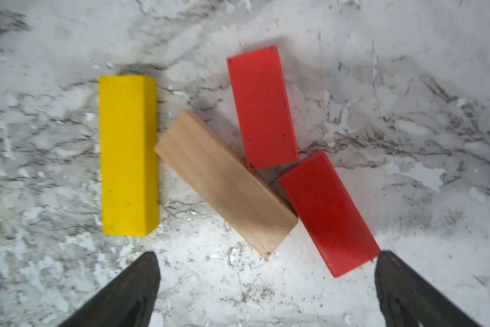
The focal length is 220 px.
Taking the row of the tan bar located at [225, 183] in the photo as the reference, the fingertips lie below it.
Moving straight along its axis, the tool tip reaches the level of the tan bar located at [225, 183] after 4 centimeters.
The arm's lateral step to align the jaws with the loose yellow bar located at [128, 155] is 8 centimeters to the left.
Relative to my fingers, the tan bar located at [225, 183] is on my left.
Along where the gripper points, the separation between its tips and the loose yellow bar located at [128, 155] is 5 centimeters.
